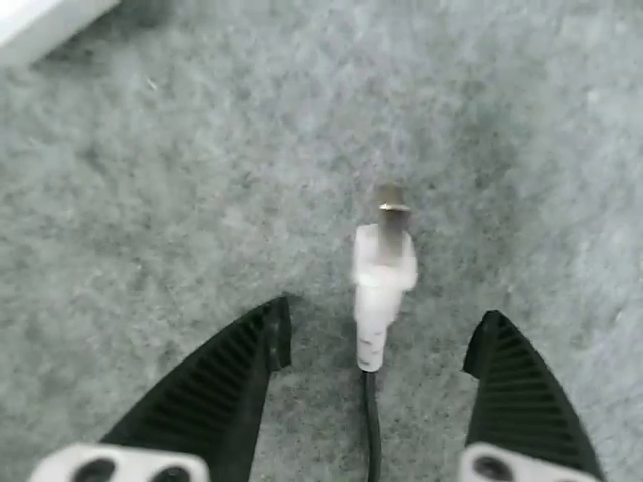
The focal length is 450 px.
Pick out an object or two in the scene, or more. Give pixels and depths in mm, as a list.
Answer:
- loose plug (384, 263): 103 mm

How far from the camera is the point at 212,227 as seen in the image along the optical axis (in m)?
0.11

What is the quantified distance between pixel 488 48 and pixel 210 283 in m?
0.09

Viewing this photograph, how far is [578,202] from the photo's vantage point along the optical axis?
13.3cm

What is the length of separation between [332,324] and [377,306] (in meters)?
0.02

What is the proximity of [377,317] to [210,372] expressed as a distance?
0.138 ft

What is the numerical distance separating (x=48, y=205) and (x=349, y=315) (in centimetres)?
8.0

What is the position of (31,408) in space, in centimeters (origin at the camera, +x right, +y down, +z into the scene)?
(-7.8, 4.3, 11.8)

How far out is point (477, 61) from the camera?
11.4cm

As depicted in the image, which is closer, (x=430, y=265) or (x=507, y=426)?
(x=507, y=426)

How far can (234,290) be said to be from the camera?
0.12 meters

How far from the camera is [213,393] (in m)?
0.09

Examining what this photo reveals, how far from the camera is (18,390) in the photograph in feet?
0.38

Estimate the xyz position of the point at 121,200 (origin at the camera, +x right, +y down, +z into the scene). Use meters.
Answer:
(-0.049, -0.010, 0.107)

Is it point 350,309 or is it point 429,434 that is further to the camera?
point 429,434

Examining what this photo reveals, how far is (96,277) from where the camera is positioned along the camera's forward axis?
0.11m

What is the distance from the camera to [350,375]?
135 millimetres

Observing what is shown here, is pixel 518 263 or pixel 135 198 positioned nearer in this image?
pixel 135 198
